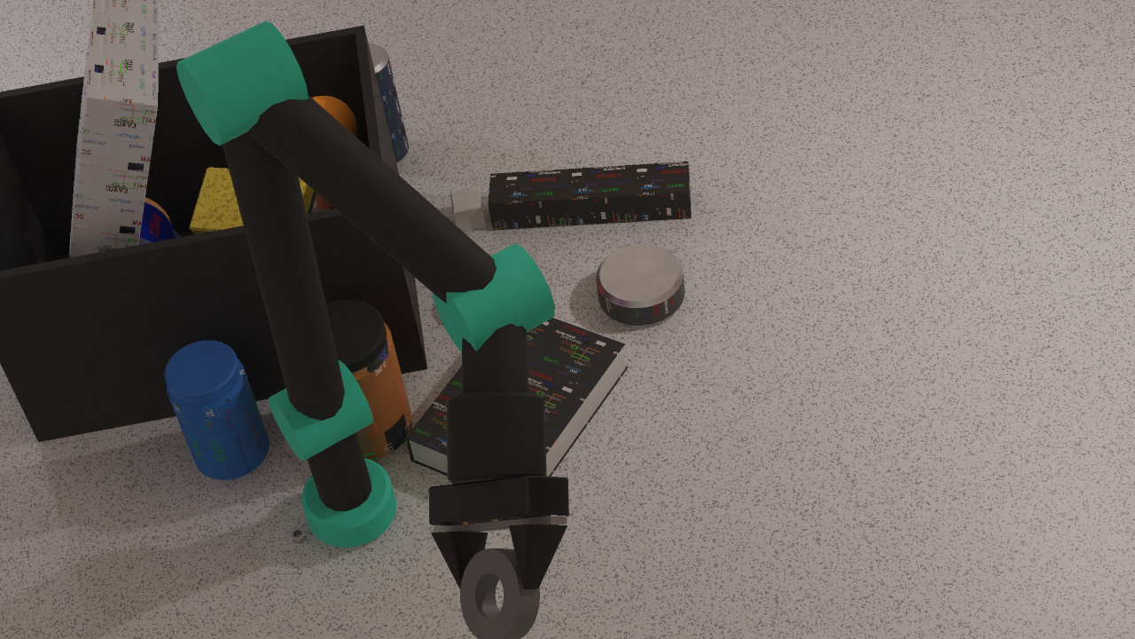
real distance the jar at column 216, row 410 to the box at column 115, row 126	0.9 ft
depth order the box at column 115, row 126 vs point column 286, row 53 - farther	the box at column 115, row 126
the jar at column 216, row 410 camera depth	5.8 ft
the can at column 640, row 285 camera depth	6.2 ft
